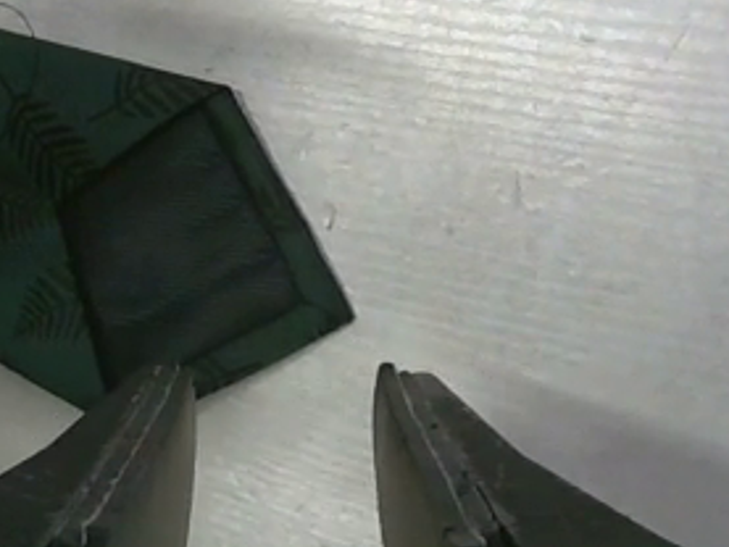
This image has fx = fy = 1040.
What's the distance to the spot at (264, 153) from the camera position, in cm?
Approx. 21.8 cm
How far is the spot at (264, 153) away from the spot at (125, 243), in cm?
Approx. 3.8 cm
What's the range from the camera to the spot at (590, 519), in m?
Approx. 0.090 m
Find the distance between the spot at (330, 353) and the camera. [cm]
Approx. 21.6 cm
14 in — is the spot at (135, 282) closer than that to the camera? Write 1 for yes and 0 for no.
1
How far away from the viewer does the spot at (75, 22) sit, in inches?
Approx. 9.1 in
